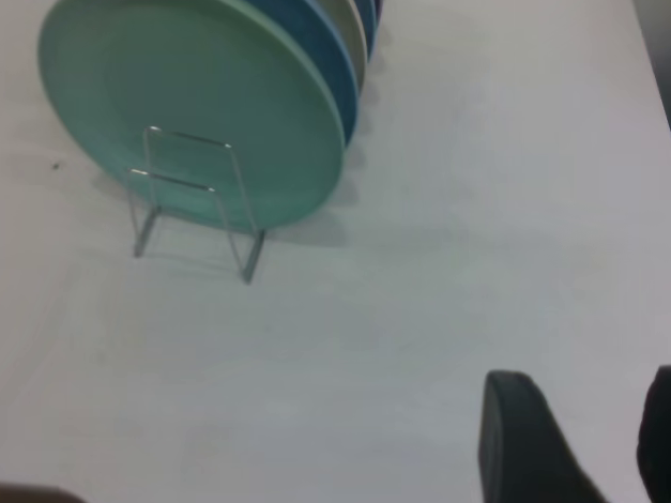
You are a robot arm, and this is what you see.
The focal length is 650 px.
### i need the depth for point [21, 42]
58.3 centimetres

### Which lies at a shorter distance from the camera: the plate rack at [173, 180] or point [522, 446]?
Point [522, 446]

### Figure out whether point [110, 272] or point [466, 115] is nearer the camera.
Point [110, 272]

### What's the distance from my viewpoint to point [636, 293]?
48.5 centimetres

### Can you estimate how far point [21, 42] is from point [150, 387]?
35.5 centimetres

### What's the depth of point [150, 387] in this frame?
42.7 centimetres

